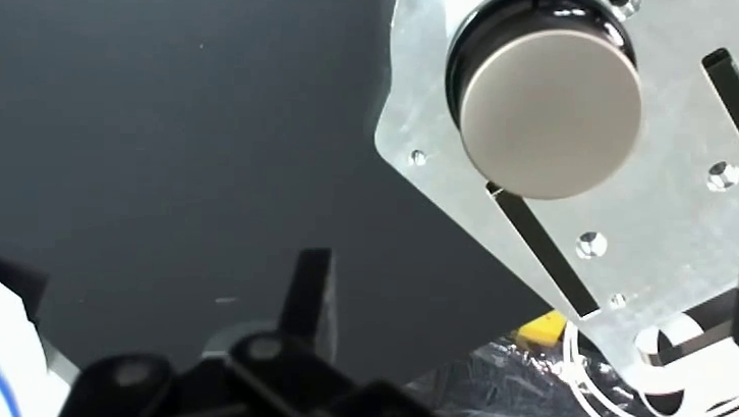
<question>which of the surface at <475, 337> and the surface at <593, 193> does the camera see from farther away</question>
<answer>the surface at <475, 337></answer>
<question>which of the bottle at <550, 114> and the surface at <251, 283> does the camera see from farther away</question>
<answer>the surface at <251, 283></answer>
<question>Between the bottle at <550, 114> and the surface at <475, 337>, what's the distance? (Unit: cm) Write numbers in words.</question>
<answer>twenty-four centimetres</answer>
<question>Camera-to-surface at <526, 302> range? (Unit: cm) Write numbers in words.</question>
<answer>forty-one centimetres</answer>
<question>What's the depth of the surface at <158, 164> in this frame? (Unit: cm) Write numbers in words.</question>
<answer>forty centimetres</answer>
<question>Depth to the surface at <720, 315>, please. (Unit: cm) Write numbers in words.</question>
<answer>forty centimetres</answer>
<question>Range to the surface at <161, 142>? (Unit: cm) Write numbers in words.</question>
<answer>thirty-nine centimetres</answer>
